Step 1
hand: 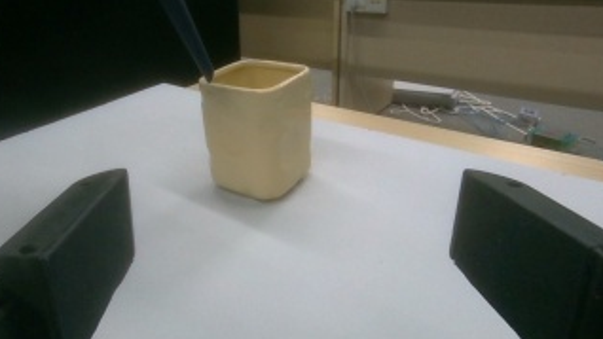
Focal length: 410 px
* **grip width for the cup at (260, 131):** 9.4 centimeters
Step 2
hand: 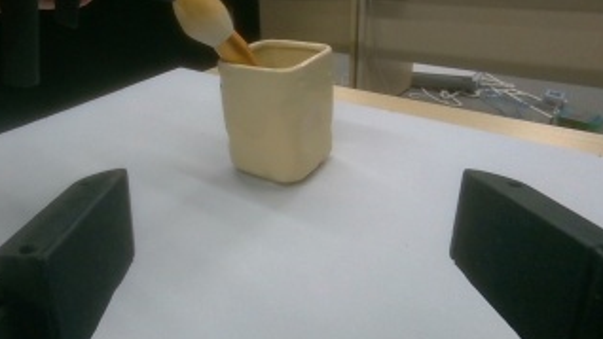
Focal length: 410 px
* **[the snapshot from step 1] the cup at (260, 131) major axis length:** 13.5 centimeters
